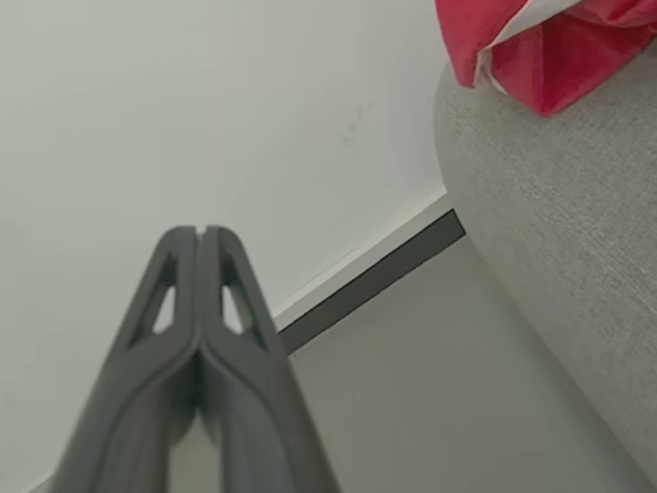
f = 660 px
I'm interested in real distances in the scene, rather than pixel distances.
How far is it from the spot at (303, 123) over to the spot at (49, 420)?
53.9 cm
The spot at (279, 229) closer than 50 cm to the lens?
No
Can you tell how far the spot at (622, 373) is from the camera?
29.1 cm
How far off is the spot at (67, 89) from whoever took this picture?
62.6 cm
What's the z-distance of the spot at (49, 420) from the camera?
86.2 cm
